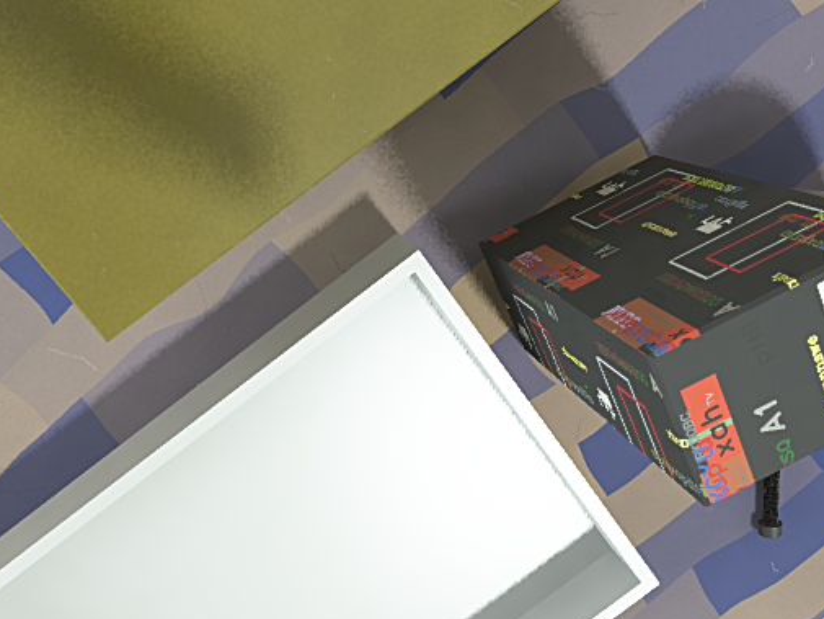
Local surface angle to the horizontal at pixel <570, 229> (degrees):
90
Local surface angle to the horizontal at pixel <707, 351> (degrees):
0
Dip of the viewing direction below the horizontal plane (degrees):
72
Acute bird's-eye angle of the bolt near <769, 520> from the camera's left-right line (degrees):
86
